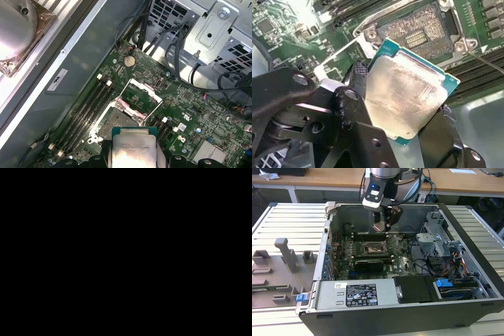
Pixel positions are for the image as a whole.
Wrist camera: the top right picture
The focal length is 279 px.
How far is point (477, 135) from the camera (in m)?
0.266
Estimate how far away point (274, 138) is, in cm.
9.8
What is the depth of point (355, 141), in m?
0.085
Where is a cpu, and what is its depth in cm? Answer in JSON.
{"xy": [404, 91], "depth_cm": 14.2}
